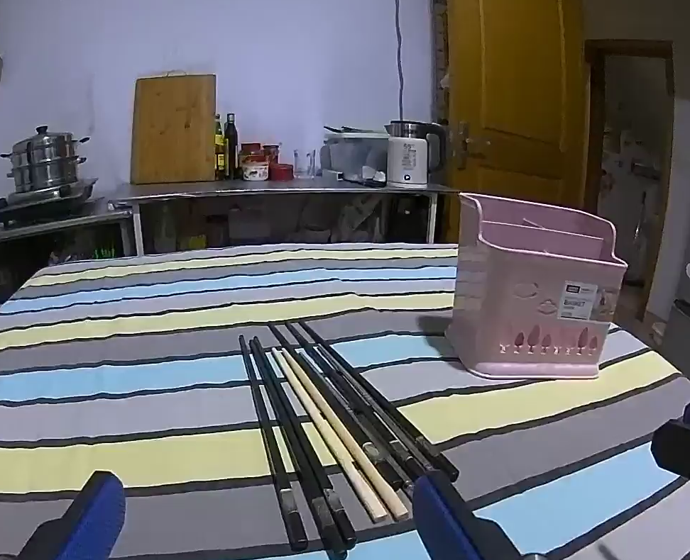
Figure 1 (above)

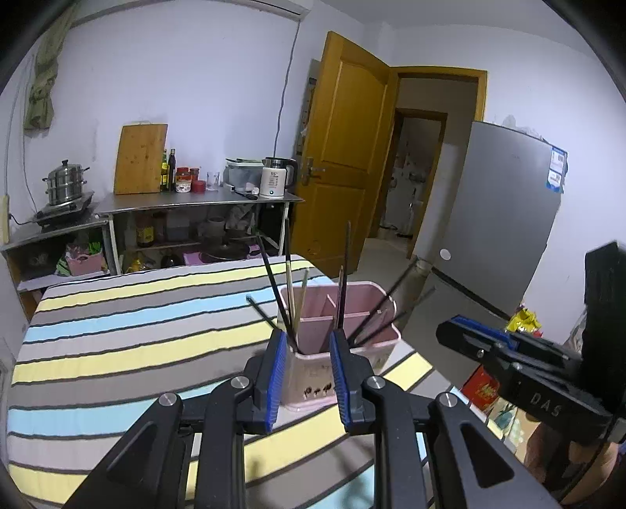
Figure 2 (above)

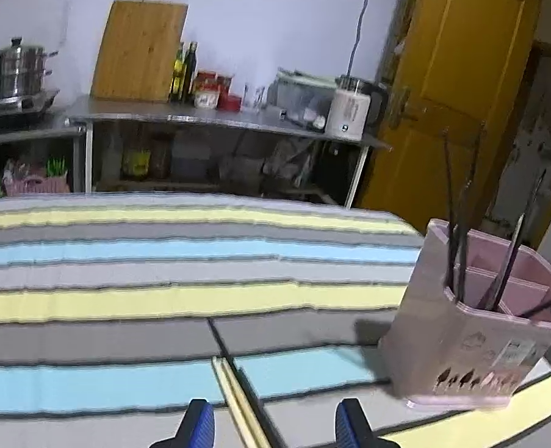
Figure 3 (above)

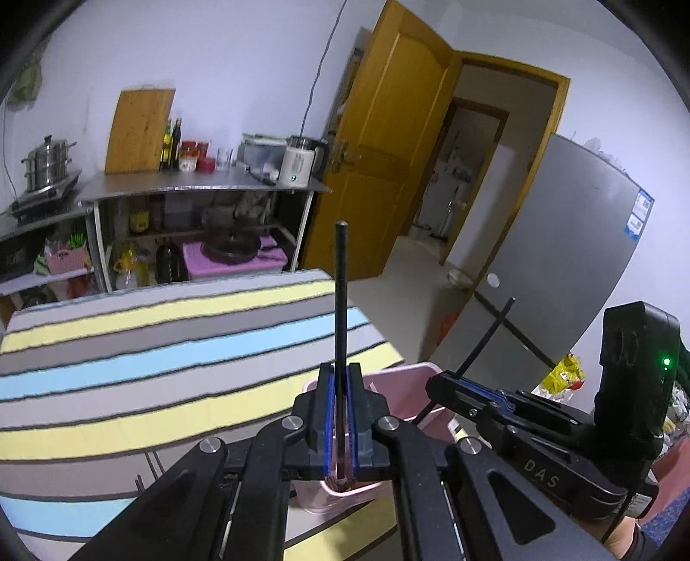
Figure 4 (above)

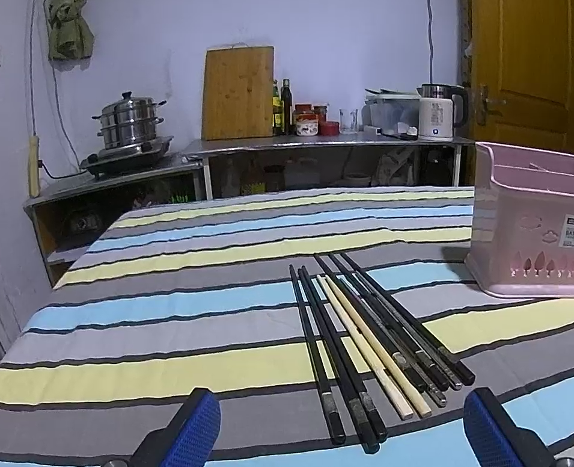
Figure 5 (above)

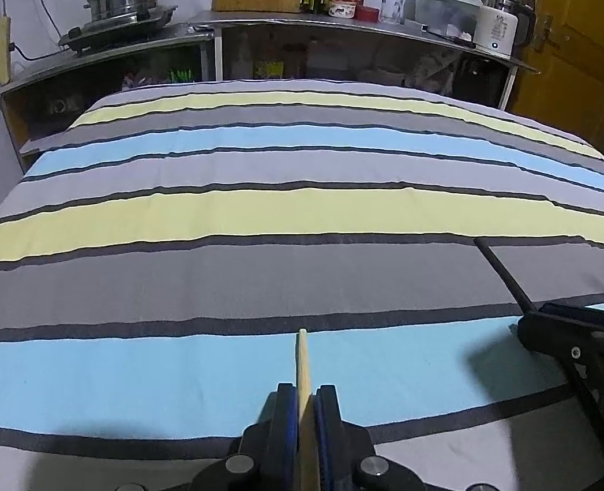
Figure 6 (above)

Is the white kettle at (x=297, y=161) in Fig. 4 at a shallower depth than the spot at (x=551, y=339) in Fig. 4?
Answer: no
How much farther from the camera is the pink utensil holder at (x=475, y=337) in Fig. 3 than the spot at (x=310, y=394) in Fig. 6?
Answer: 0.14 m
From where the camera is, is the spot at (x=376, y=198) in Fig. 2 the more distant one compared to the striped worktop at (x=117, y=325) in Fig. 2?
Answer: yes
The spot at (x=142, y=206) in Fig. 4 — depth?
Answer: roughly 0.98 m
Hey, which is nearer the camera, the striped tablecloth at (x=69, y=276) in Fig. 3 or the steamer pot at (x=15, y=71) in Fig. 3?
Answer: the striped tablecloth
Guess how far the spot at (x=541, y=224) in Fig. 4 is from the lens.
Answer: roughly 0.74 m
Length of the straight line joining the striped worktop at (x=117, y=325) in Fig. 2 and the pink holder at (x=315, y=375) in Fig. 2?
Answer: roughly 0.37 m
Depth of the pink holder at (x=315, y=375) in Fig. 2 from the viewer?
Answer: roughly 0.26 m
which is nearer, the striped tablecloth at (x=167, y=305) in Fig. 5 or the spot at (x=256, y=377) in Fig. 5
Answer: the spot at (x=256, y=377) in Fig. 5
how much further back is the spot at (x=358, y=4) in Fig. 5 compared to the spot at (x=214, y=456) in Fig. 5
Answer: roughly 1.37 m
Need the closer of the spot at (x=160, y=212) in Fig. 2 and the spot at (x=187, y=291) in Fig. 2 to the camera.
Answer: the spot at (x=187, y=291) in Fig. 2
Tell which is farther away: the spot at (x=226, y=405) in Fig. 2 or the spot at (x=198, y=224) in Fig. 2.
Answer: the spot at (x=198, y=224) in Fig. 2
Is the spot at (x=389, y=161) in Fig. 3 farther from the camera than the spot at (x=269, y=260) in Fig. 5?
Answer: yes
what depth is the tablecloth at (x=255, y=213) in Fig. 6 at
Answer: roughly 0.20 m
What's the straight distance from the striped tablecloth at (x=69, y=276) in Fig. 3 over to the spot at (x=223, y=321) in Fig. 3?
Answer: roughly 0.18 m
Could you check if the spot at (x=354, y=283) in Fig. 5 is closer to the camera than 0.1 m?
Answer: no
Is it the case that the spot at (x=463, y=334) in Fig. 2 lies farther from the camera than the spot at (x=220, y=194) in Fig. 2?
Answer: no
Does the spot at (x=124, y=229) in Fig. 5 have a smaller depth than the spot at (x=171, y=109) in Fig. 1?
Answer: yes
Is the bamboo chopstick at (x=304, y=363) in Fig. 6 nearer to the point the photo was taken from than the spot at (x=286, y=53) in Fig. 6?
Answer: yes
